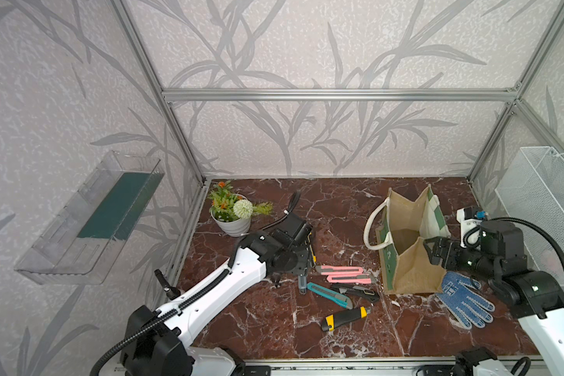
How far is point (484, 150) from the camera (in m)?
1.141
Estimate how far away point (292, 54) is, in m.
0.884
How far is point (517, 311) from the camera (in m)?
0.475
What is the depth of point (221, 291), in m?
0.470
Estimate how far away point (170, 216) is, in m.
1.059
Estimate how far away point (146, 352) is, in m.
0.439
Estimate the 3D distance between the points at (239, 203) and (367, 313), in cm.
53.2
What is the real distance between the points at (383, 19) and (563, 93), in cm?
55.3
